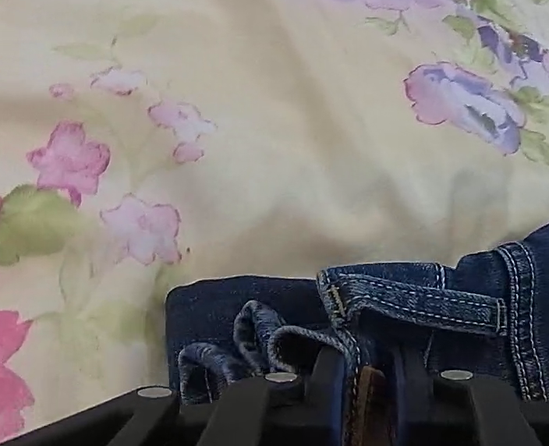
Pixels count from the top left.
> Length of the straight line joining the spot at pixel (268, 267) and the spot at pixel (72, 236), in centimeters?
I get 7.1 cm.
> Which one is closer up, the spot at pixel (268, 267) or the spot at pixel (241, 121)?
The spot at pixel (268, 267) is nearer the lens.
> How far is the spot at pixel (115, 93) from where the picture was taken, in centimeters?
Around 23.5 cm.
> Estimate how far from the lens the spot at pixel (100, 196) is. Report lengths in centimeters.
The spot at pixel (100, 196) sits about 20.7 cm away.
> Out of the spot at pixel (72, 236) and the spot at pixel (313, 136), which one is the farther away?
The spot at pixel (313, 136).
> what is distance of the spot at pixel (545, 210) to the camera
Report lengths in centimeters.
The camera is 26.5 cm from the spot at pixel (545, 210).
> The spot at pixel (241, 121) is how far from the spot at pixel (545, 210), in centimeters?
Around 15.4 cm.
